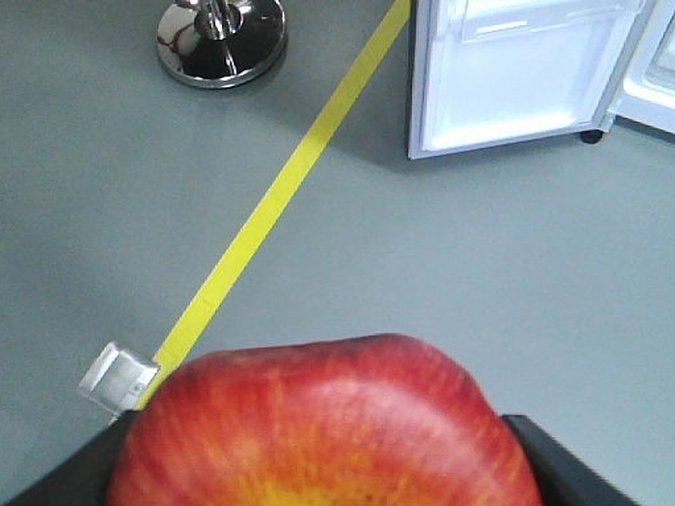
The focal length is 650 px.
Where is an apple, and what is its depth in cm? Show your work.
Pixel: (325, 488)
Endpoints: (110, 484), (535, 484)
Size in the image = 535 - 110 = 425 px
Physical size ≈ 6.3 cm
Depth = focal length · physical size / size in the image = 650 · 6.3 / 425 = 9.6 cm
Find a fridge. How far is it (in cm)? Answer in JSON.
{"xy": [505, 72], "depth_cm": 110.1}
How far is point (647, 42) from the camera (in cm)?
116.1
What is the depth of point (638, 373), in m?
1.116
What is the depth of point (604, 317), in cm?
116.4
